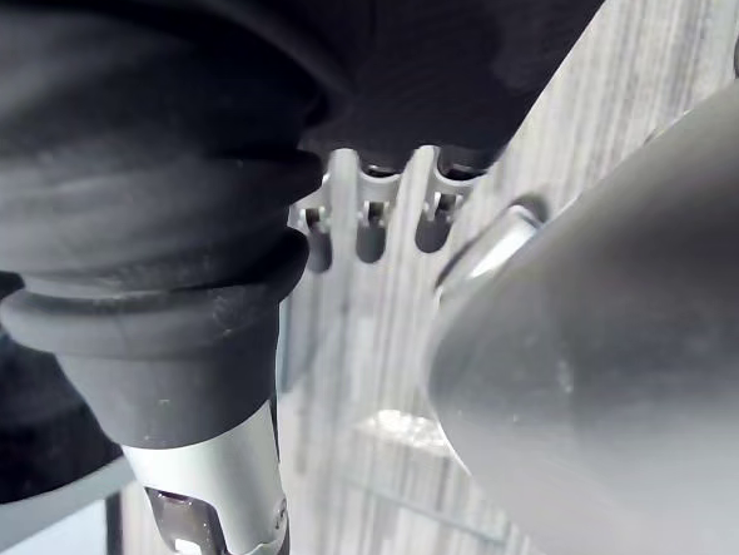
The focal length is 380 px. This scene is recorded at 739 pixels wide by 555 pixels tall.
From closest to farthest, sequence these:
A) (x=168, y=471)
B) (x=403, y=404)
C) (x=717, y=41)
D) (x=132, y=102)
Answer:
(x=132, y=102) < (x=168, y=471) < (x=717, y=41) < (x=403, y=404)

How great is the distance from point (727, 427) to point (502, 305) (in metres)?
0.051

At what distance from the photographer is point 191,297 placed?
0.049 meters

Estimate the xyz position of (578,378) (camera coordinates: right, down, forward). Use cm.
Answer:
(4.4, 2.1, 8.0)

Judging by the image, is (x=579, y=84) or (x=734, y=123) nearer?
(x=734, y=123)

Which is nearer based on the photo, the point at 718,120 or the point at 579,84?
the point at 718,120

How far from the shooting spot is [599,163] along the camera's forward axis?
0.534 m

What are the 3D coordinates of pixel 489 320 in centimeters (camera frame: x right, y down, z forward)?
(3.4, 1.2, 10.8)

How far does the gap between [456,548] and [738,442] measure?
30.73 inches

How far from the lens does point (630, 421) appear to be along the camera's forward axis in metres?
0.077

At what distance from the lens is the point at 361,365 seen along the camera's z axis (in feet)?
2.369

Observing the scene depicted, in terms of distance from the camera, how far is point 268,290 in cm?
5.5

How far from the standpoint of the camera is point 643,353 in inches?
2.86

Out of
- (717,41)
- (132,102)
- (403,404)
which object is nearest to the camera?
(132,102)

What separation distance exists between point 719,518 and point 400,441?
68.4 centimetres

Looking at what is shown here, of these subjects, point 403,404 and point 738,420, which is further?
point 403,404

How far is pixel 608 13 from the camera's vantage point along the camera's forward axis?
0.510 m

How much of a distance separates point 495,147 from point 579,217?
1.10 inches

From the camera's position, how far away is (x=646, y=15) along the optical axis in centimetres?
49.4

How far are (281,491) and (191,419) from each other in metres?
0.034

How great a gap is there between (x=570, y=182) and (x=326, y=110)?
0.575 m

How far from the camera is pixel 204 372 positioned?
5.4 cm

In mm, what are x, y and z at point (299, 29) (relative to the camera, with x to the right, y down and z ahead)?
(-8, -29, 45)
